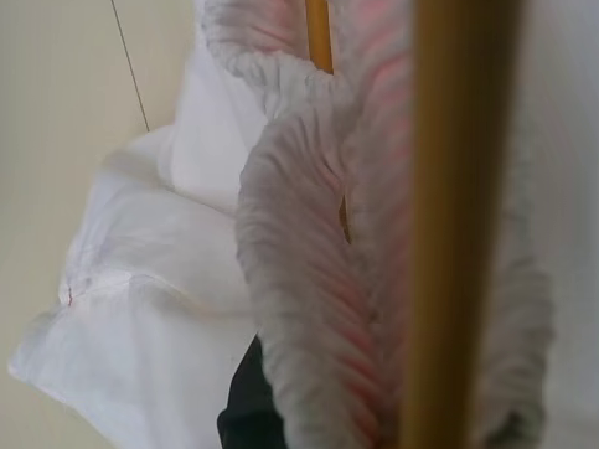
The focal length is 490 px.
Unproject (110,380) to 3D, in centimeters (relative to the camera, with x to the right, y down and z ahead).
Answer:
(-7.6, 6.3, 19.7)

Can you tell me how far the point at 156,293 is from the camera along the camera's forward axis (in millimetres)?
179

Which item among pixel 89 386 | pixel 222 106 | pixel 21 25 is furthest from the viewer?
pixel 21 25

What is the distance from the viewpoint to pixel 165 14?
20.4 centimetres

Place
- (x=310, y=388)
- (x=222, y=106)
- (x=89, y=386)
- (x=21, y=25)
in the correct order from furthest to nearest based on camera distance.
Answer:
1. (x=21, y=25)
2. (x=89, y=386)
3. (x=222, y=106)
4. (x=310, y=388)

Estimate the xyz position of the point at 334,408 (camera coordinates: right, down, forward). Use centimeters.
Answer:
(0.5, 2.7, 7.0)

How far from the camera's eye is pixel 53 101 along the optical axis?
27.3 centimetres

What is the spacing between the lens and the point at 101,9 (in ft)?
0.761

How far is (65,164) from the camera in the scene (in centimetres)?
27.9

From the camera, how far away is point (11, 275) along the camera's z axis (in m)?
0.343

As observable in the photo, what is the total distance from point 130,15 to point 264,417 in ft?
0.676

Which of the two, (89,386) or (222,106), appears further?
(89,386)

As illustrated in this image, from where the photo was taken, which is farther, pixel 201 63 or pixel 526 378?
pixel 201 63

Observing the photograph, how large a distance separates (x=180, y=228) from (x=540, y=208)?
4.65 inches

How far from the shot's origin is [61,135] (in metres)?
0.275

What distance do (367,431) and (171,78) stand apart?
0.177 meters

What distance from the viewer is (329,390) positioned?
7.2cm

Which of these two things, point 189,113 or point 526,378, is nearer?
point 526,378

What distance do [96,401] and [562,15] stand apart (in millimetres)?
214

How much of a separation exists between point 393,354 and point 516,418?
2.3 cm

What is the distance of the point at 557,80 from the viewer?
0.124 m

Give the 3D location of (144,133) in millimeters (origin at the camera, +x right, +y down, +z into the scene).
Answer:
(-72, -42, 227)

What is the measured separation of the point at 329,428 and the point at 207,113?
0.126m
